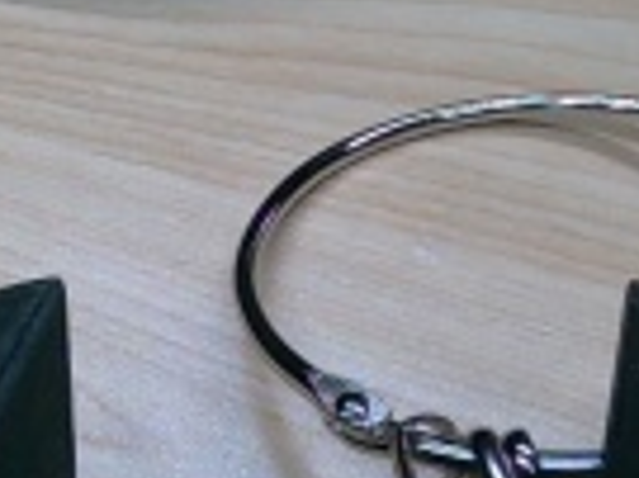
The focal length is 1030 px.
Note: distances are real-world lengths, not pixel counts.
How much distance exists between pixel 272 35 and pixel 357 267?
61 mm

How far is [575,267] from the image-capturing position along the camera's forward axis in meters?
0.161

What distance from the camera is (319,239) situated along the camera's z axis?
0.546ft

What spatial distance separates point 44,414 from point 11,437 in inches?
0.43

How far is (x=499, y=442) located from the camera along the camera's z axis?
0.111 metres

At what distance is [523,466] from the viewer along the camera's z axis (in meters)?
0.105

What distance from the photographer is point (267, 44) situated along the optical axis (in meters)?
0.199

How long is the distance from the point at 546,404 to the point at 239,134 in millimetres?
73

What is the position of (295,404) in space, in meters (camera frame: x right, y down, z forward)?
(-0.004, 0.024, 0.146)

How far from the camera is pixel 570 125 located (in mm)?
183

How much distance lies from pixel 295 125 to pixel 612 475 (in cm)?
10.1

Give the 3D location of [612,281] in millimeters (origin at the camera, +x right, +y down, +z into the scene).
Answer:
(44, 7, 159)

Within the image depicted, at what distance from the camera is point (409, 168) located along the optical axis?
0.177 meters

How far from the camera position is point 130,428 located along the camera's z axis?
5.66 inches

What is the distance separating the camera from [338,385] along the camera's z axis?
0.128 m

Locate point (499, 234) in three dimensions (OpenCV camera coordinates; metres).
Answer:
(0.028, 0.000, 0.167)
